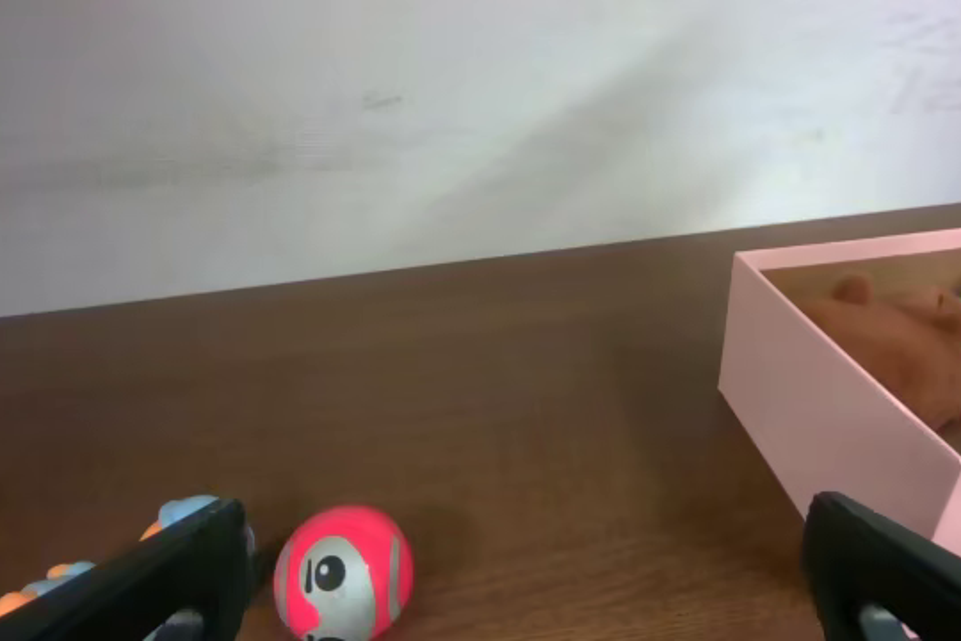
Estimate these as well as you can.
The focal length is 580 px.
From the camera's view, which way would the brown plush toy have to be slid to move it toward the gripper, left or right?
left
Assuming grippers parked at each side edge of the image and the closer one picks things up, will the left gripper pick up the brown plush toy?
no
